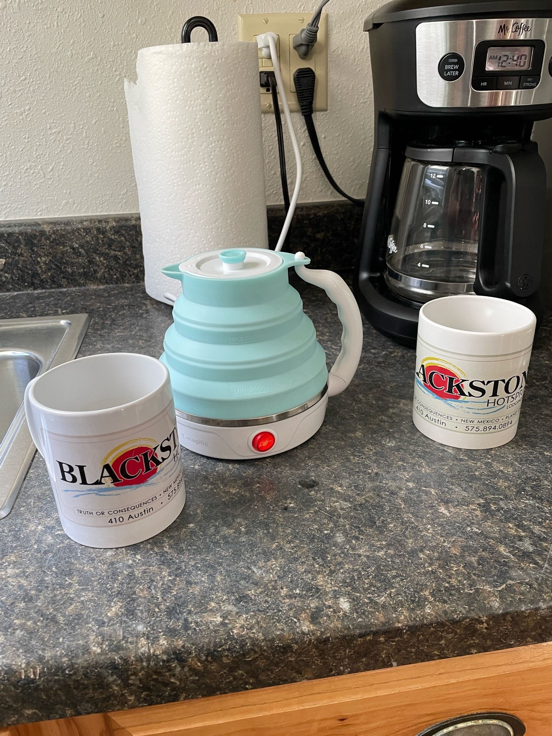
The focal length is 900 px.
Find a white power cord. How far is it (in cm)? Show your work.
Location: (273, 54)
Edge pixels: (270, 31), (280, 248)
Span in the image = √((280 - 270)² + (248 - 31)²) = 217 px
Real span ≈ 21.2 cm
Depth = focal length · real span / span in the image = 900 · 21.2 / 217 = 87.9 cm
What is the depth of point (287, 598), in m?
0.558
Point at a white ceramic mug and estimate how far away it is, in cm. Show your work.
Location: (109, 446)
Edge pixels: (88, 357), (131, 544)
Span in the image = √((131 - 88)² + (544 - 357)²) = 192 px
Real span ≈ 12.5 cm
Depth = focal length · real span / span in the image = 900 · 12.5 / 192 = 58.6 cm
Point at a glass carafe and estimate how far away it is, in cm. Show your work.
Location: (435, 230)
Edge pixels: (423, 301), (445, 164)
Span in the image = √((445 - 423)² + (301 - 164)²) = 139 px
Real span ≈ 12.4 cm
Depth = focal length · real span / span in the image = 900 · 12.4 / 139 = 80.3 cm
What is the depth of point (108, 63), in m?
0.883
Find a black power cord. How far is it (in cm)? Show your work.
Location: (277, 118)
Edge pixels: (270, 71), (287, 248)
Span in the image = √((287 - 270)² + (248 - 71)²) = 178 px
Real span ≈ 17.7 cm
Depth = focal length · real span / span in the image = 900 · 17.7 / 178 = 89.5 cm
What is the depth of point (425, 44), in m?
0.703
